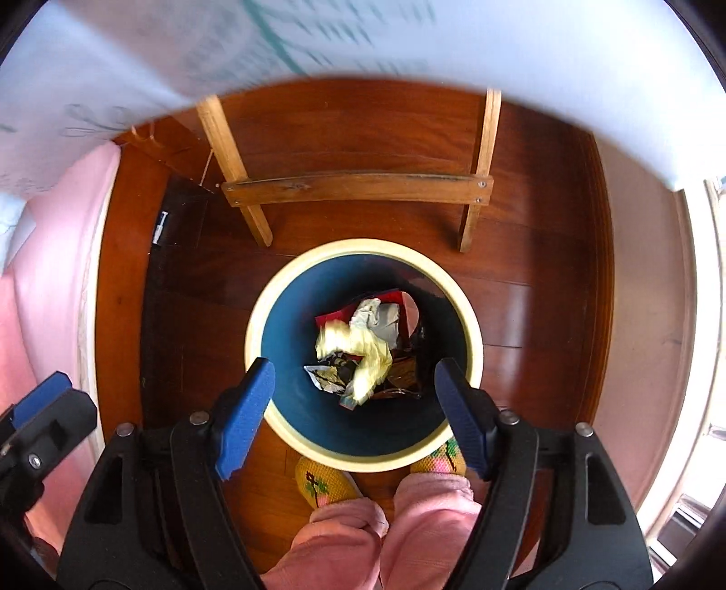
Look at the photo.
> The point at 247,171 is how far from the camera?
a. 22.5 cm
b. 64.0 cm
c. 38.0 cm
b
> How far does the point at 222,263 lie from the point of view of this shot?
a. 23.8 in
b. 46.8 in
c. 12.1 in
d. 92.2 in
a
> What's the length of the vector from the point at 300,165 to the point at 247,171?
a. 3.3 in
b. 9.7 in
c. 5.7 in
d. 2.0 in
c
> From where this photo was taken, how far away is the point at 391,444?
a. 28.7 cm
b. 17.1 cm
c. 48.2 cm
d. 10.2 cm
a
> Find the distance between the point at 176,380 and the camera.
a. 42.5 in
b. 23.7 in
b
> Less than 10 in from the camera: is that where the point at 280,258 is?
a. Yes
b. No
b
